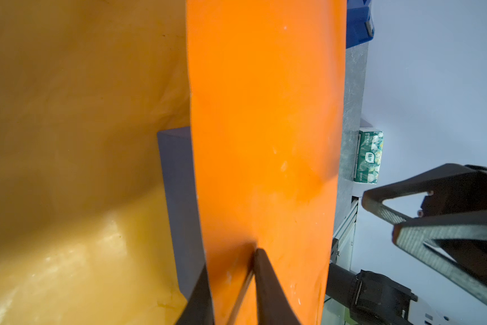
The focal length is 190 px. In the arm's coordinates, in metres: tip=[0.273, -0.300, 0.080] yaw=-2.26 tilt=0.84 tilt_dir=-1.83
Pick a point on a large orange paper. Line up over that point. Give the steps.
Large orange paper: pixel (266, 39)
Where the gripper would land: (173, 222)
Gap right in the picture ≈ 0.002 m
Gap up in the picture ≈ 0.094 m
Picture right, in the arm's axes = (cos(yaw), sin(yaw)) = (cos(-2.26), sin(-2.26)) = (-0.636, -0.772)
Picture up, in the arm's axes = (-sin(yaw), cos(yaw)) = (0.772, -0.636)
Move = gap right × picture right + gap up × picture up = 0.002 × (-0.636, -0.772) + 0.094 × (0.772, -0.636) = (0.071, -0.061) m
Goal = tip + move = (0.273, -0.300) + (0.071, -0.061) = (0.344, -0.361) m
Length of the move = √(0.071² + (-0.061)²) = 0.094 m
Lined up already (within 0.02 m)? 0.094 ≥ 0.02, so no
